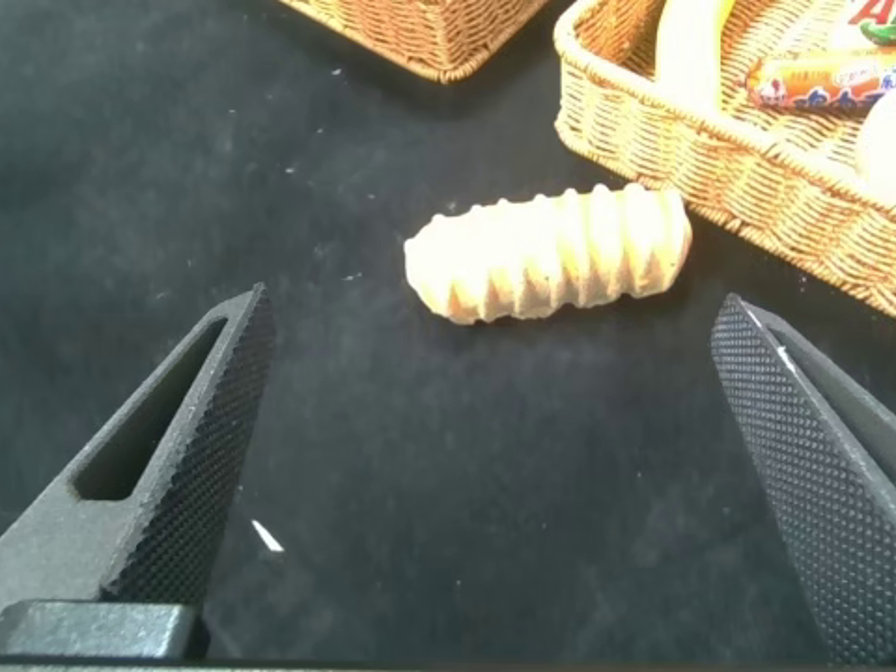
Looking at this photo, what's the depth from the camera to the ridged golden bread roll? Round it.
roughly 0.30 meters
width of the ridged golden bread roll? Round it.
roughly 0.06 meters
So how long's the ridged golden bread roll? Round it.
roughly 0.14 meters
